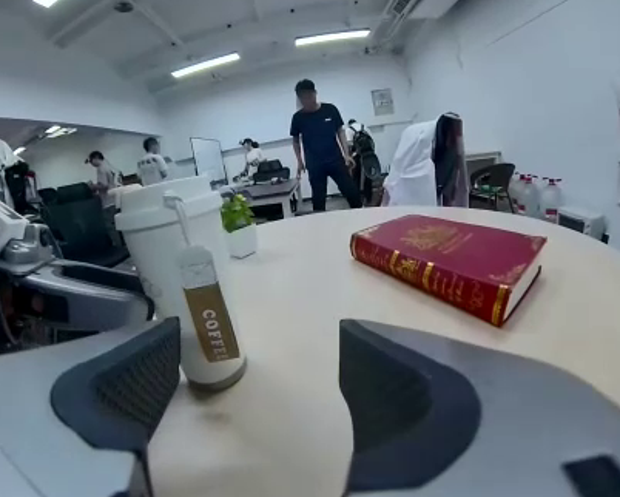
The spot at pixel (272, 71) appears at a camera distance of 163.1 in.
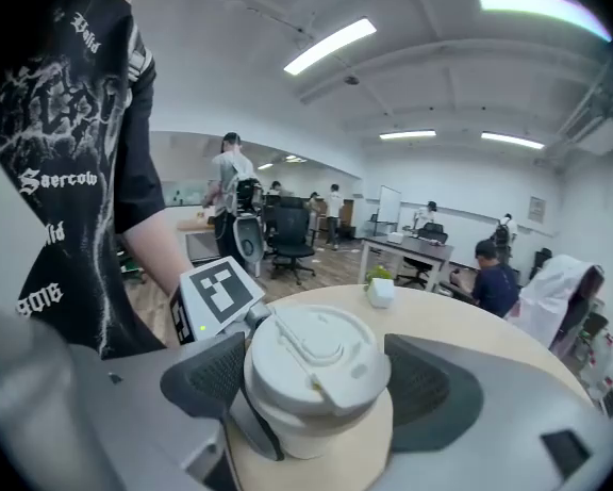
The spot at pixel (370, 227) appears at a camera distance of 201.3 in.
